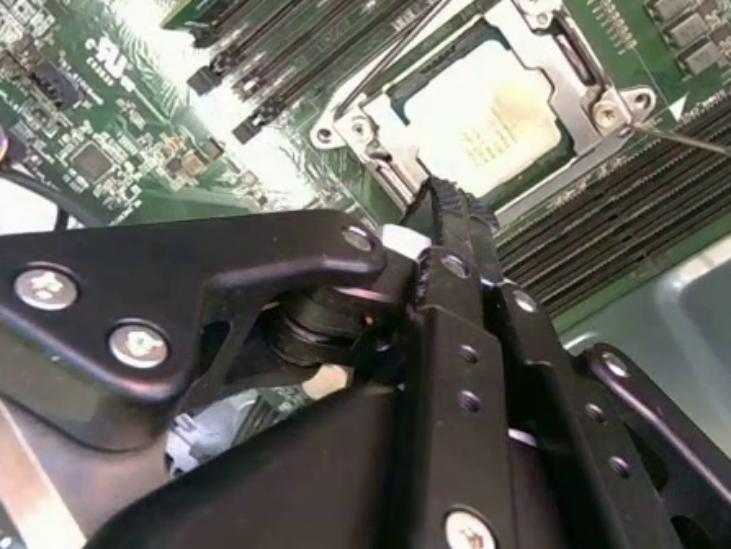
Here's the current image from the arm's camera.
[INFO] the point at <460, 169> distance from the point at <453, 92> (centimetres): 2.7
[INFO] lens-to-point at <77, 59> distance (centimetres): 22.3
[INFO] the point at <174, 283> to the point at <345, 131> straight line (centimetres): 15.0
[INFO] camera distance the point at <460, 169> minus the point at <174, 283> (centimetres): 14.0
